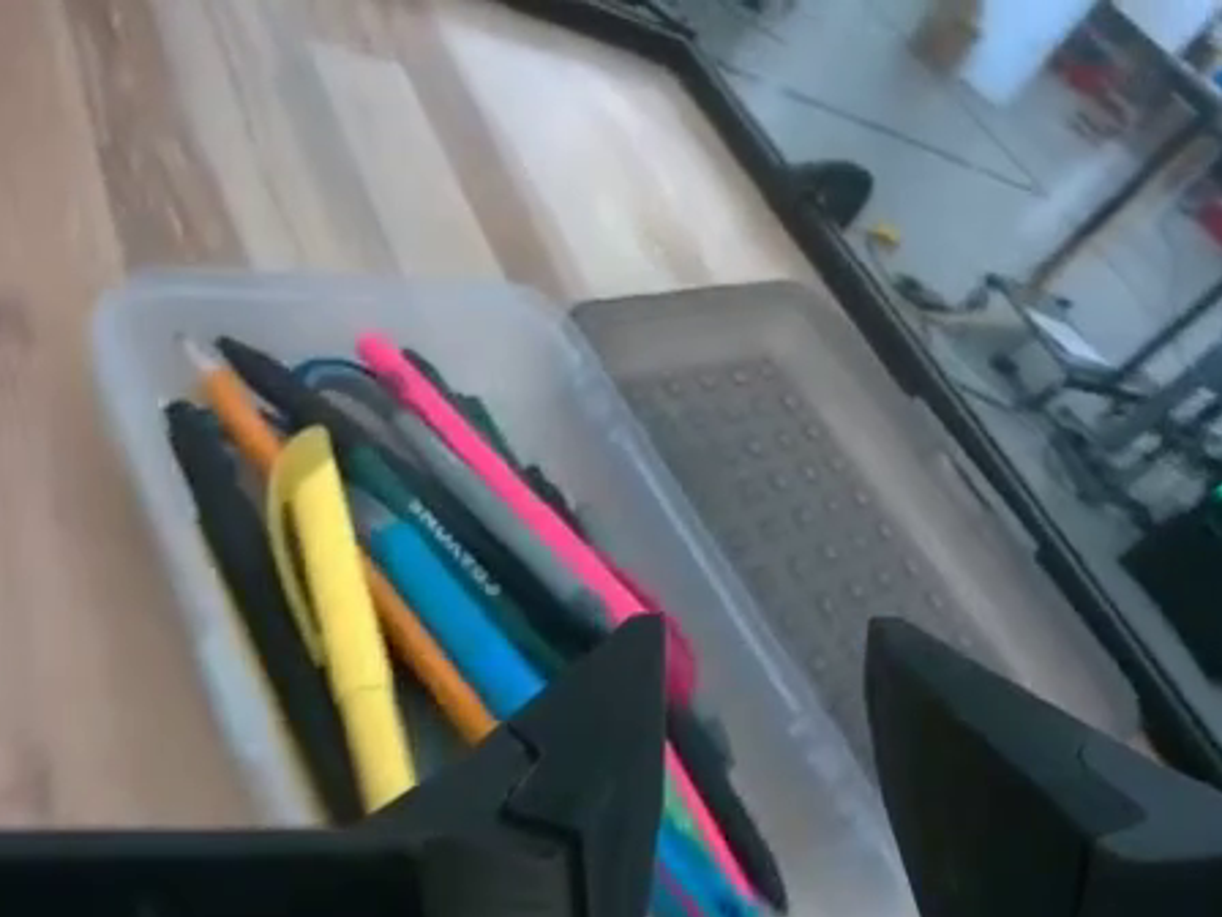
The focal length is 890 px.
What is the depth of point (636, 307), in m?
0.324
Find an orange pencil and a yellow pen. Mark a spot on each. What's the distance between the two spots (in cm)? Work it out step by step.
Orange pencil: at (255, 438), depth ≈ 20.5 cm
Yellow pen: at (328, 577), depth ≈ 18.8 cm
Gap in the image plane ≈ 3.9 cm
Depth gap = 20.5 − 18.8 = 1.7 cm
Distance = √(gap in the image plane² + depth gap²) = √(3.9² + 1.7²) = 4.3 cm
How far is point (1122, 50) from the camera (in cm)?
343.5
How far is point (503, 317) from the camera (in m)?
0.284
